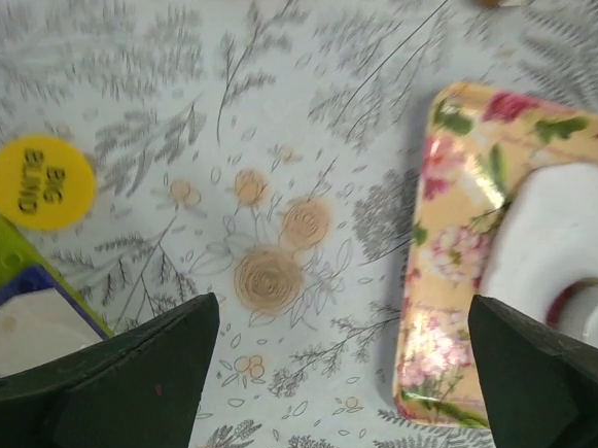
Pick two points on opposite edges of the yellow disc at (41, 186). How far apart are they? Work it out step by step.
Physical size ~ 4.9 cm
Endpoints: (41, 136), (41, 230)
Size in the image = 230 - 136 = 94 px
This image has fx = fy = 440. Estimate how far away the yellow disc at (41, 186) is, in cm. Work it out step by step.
Distance from the camera = focal length * physical size / size in the image = 440 * 4.9 / 94 = 22.9 cm
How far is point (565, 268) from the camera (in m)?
0.294
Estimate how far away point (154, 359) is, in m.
0.101
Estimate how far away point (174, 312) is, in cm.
12.2
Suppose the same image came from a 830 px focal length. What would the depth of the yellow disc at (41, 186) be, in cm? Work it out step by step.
Distance from the camera = focal length * physical size / size in the image = 830 * 4.9 / 94 = 43.3 cm
